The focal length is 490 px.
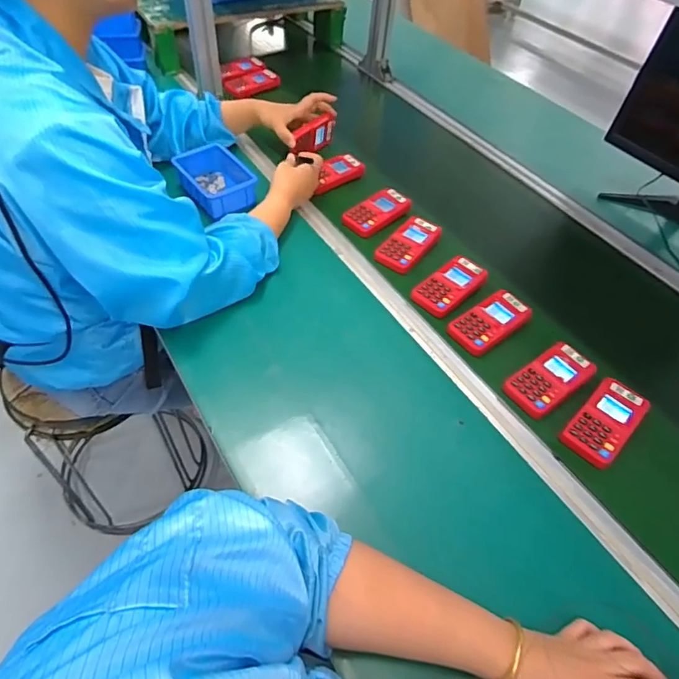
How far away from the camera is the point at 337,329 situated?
71.9 cm

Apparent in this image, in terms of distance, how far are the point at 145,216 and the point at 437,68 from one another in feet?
7.383

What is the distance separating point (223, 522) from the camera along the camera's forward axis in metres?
0.362

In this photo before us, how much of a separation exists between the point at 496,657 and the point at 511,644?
0.018 m

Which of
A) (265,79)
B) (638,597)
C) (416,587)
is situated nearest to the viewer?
(416,587)

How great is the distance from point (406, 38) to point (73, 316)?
227.1 centimetres

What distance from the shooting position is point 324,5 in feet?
4.122

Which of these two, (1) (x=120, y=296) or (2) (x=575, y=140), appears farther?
(2) (x=575, y=140)

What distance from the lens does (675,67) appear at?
137.8 cm

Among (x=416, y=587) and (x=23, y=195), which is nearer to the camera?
(x=416, y=587)

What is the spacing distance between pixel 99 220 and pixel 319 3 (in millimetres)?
1027

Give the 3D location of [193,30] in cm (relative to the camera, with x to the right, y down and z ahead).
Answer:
(-28.3, -59.9, 95.3)

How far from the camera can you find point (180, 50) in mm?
1145

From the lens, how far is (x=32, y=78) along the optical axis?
51.0 cm

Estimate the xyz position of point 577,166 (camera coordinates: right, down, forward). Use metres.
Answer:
(0.987, -0.719, 2.038)

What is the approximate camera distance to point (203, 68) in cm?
98.8

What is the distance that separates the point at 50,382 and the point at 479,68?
2.333 meters

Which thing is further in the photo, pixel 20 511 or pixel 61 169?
pixel 20 511

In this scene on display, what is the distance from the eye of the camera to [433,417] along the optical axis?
62.5 centimetres

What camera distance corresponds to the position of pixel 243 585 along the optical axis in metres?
0.324

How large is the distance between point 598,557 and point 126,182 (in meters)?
0.651

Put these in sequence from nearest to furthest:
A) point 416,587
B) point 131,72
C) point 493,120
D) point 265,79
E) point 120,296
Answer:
point 416,587
point 120,296
point 131,72
point 265,79
point 493,120

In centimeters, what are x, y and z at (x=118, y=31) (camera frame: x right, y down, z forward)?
(-46.0, -64.0, 102.3)
